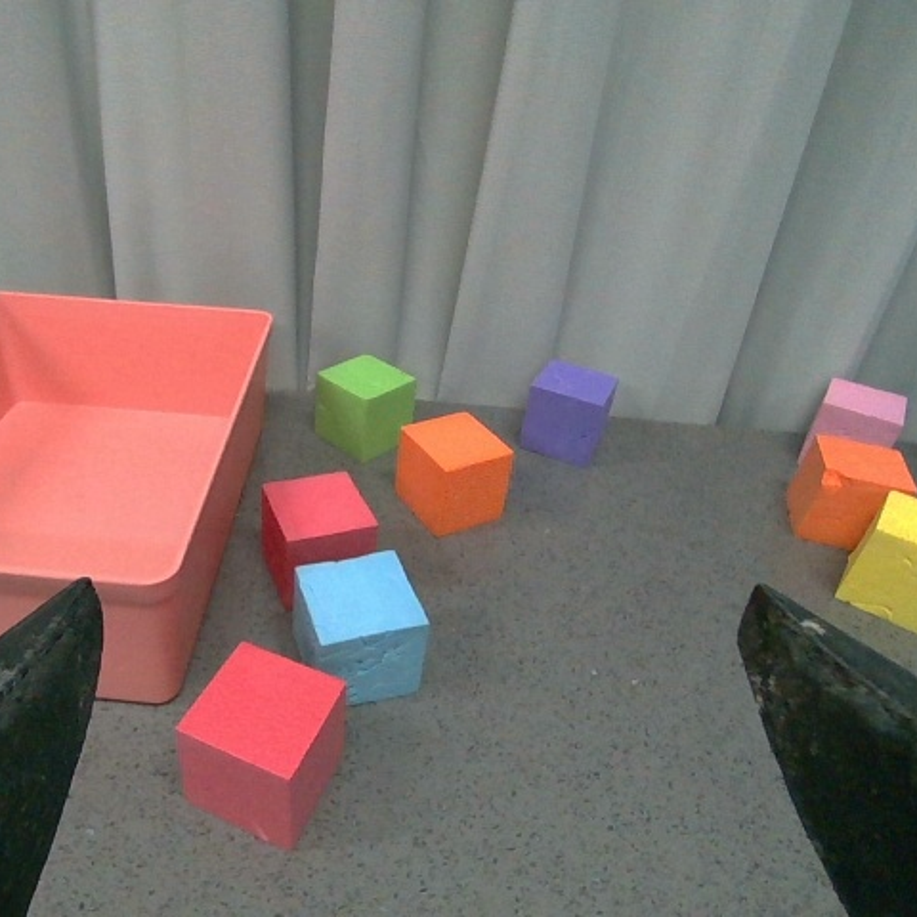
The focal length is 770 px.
quick one: does the purple block located at (568, 396) move right or left to get to the yellow block located at (900, 577)? right
Could you check if the red block located at (262, 734) is to the left or right of the yellow block located at (900, 577) in this image? left
Does the yellow block located at (900, 577) appear to the left or to the right of the smooth blue block located at (360, 619) in the frame? right
Moving the purple block located at (568, 396) toward the smooth blue block located at (360, 619): up or down, as seen in the picture? down
In this wrist-camera image, is the yellow block located at (900, 577) closer to the camera than the red block located at (262, 734) or farther from it? farther
Using the smooth blue block located at (360, 619) as the baseline, is the purple block located at (568, 396) closer to the camera or farther from it? farther
Would the purple block located at (568, 396) turn out narrow enough for fingers spreading to 40 mm? (Y/N) N
In the picture, does the path from the yellow block located at (900, 577) to the purple block located at (568, 396) go down or up? up
